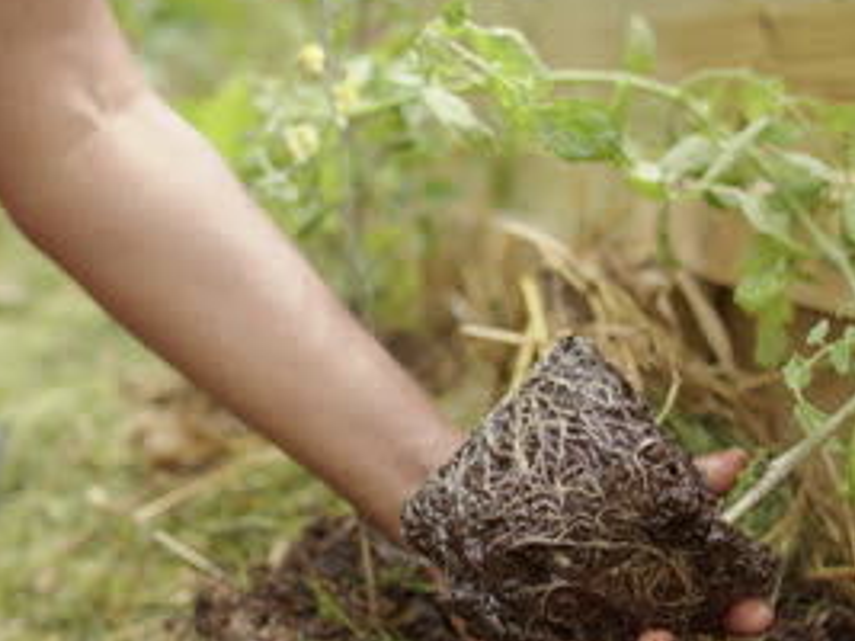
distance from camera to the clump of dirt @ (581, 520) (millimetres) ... 620
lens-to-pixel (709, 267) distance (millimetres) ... 840
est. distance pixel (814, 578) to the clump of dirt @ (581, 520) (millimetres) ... 154
